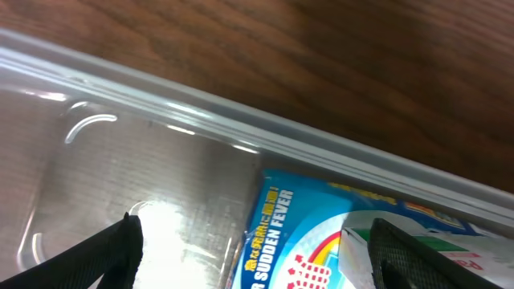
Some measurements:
the container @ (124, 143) forward offset from the jaw tips along the gripper's axis (cm): 6.7
the container left-right relation to gripper: left
